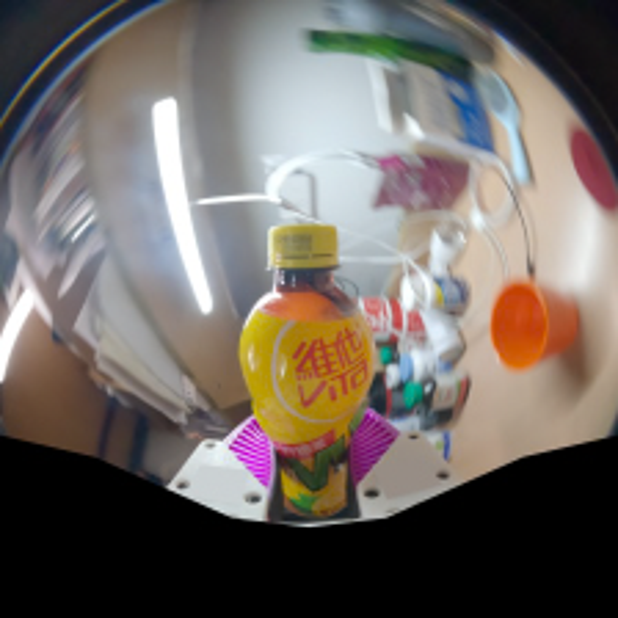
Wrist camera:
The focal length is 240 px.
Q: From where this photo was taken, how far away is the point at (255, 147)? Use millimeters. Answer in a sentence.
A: The point at (255, 147) has a depth from the camera of 420 mm.
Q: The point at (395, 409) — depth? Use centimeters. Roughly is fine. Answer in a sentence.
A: In this image, the depth of the point at (395, 409) is roughly 45 cm.
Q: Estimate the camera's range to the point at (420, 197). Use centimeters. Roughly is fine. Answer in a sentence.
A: The estimated depth of the point at (420, 197) from the camera is 33 cm.
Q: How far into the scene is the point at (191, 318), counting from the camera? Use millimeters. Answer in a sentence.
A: The point at (191, 318) sits 365 mm from the camera.
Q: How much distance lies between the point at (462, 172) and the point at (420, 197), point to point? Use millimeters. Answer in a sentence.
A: Taking depth into account, the point at (462, 172) and the point at (420, 197) are 89 mm apart.
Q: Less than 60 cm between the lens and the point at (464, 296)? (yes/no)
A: yes
